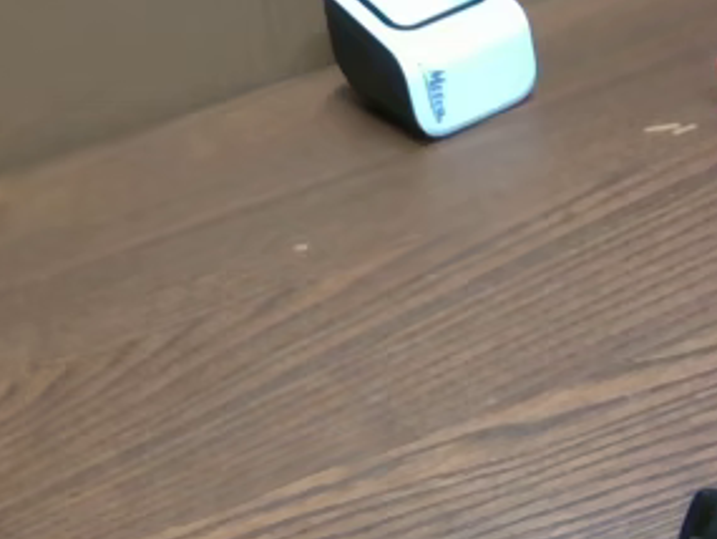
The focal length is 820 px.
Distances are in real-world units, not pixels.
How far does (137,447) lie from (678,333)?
0.222 metres

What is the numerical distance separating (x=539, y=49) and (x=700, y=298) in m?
0.279

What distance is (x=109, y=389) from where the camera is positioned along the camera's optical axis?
36.6 cm

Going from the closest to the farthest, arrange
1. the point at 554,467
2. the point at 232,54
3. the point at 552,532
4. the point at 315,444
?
the point at 552,532, the point at 554,467, the point at 315,444, the point at 232,54

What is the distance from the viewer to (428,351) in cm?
35.7

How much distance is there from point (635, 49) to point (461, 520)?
1.268 feet

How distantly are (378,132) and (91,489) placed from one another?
0.981 feet

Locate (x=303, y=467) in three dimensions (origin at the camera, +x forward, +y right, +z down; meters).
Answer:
(0.314, -0.022, 0.075)

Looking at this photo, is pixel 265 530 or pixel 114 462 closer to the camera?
pixel 265 530

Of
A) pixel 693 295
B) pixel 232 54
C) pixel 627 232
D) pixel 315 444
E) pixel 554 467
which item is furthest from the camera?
pixel 232 54

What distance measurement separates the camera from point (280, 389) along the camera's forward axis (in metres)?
0.351

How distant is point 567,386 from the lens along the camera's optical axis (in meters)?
0.330

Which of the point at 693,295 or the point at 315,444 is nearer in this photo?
the point at 315,444

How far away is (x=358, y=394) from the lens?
0.342 m

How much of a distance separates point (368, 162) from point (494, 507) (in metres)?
0.257

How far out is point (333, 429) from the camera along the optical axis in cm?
32.8

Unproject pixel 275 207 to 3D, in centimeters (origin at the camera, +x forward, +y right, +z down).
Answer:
(47.3, -5.0, -3.6)

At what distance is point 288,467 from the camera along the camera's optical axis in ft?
1.033

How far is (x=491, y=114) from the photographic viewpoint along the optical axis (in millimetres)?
516

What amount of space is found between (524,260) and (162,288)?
0.598 feet

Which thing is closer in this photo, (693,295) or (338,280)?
(693,295)

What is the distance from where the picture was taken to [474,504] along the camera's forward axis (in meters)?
0.291

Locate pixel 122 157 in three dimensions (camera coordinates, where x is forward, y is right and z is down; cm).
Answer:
(56.3, -16.9, -8.0)
